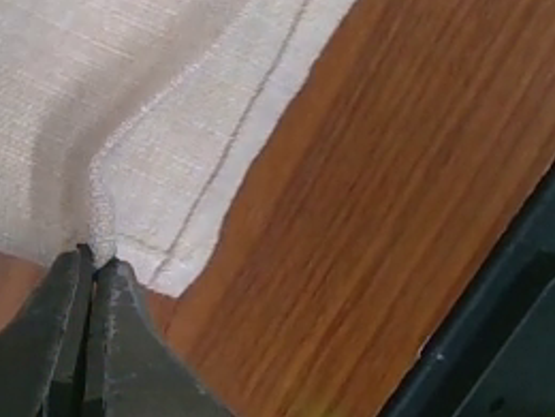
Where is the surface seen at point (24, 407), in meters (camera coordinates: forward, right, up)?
(0.080, -0.025, -0.019)

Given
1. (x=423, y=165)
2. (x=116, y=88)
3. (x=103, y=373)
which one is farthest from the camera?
(x=423, y=165)

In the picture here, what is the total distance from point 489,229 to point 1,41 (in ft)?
0.499

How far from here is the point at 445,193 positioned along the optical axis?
0.753ft

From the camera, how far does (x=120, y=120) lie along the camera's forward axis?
16.7 cm

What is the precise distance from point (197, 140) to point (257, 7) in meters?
0.031

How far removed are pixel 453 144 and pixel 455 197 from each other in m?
0.018

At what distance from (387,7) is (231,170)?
0.050 metres

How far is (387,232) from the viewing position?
0.226 m

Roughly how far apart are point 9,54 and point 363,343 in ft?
0.454

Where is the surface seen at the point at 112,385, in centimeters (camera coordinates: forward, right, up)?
(8.8, -1.7, -1.9)

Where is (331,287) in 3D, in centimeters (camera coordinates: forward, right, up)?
(22.7, 1.4, -2.0)

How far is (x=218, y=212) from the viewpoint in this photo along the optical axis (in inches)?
7.59

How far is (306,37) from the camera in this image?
181 millimetres

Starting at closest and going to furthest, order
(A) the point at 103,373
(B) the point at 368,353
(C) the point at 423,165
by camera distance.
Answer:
(A) the point at 103,373 → (C) the point at 423,165 → (B) the point at 368,353

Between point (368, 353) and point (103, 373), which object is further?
point (368, 353)

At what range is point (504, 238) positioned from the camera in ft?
0.825

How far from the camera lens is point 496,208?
0.798 ft

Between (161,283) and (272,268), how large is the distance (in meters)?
0.031

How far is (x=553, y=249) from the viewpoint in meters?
0.262

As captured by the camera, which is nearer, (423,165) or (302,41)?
(302,41)

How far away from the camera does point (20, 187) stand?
0.163 meters

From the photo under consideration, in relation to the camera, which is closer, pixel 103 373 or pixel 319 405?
pixel 103 373
